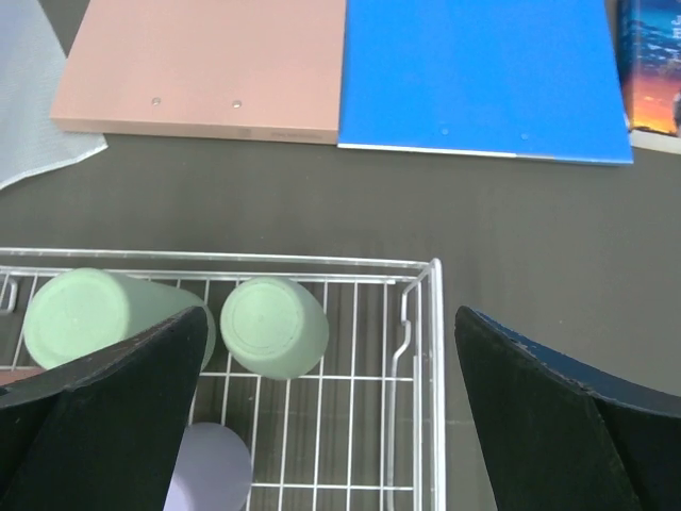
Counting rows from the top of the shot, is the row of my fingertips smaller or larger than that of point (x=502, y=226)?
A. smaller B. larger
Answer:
B
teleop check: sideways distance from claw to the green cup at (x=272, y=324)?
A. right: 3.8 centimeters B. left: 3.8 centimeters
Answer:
B
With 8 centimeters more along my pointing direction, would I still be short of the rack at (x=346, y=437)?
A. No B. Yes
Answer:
A
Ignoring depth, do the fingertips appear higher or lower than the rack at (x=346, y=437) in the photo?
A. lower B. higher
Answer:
B
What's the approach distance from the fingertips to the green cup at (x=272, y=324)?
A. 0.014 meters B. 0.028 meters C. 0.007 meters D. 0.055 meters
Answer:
D
